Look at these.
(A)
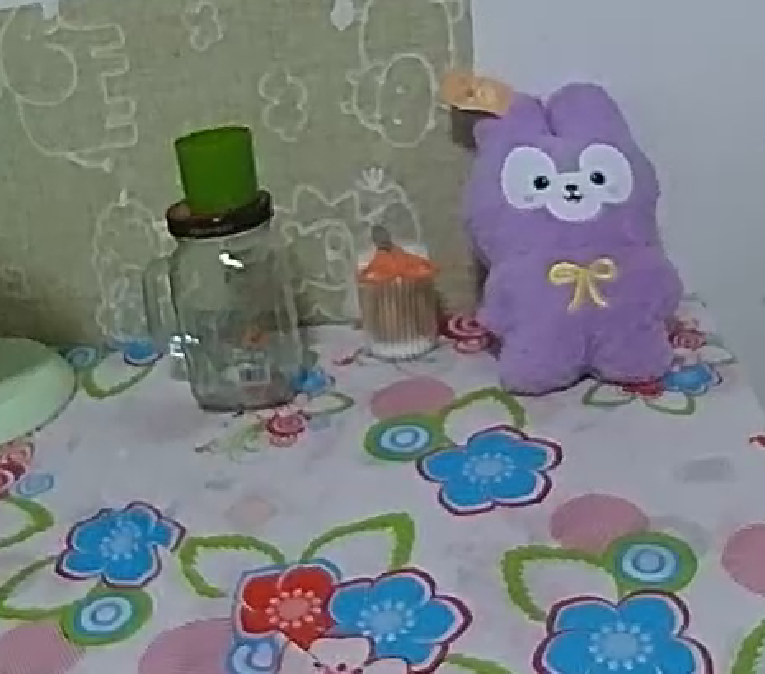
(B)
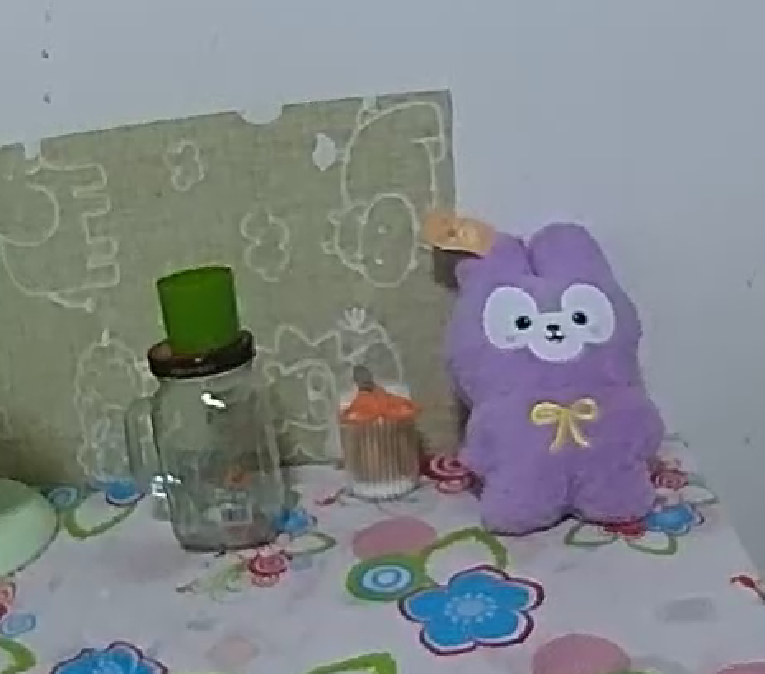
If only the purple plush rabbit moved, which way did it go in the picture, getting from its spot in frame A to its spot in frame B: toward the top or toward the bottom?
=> Toward the bottom
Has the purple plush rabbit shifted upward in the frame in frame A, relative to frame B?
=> Yes
